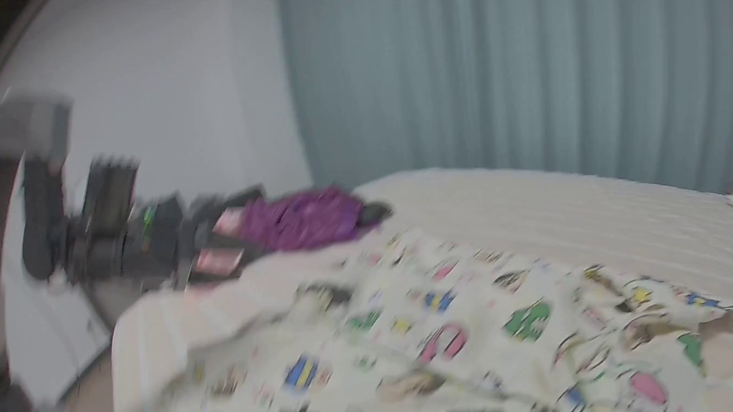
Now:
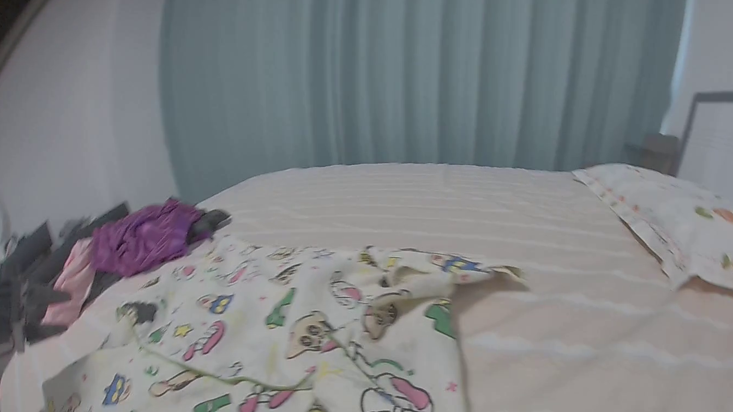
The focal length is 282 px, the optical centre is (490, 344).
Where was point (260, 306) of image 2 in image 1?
[491, 311]
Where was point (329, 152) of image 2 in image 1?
[466, 154]
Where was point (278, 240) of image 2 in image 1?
[471, 241]
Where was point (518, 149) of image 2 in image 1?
[660, 162]
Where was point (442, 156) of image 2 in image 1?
[582, 164]
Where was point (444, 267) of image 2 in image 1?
[689, 303]
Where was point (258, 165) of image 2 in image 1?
[395, 161]
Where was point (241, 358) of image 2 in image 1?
[494, 368]
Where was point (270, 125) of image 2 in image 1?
[409, 124]
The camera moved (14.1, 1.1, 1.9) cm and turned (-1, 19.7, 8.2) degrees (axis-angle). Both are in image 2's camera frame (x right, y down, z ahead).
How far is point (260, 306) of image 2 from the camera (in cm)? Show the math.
Match in image 1: (491, 311)
Lens distortion: too large to triangulate
Estimated depth ≈ 24.1 cm
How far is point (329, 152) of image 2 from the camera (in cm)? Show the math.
Match in image 1: (466, 154)
Lens distortion: too large to triangulate
Estimated depth ≈ 123.3 cm
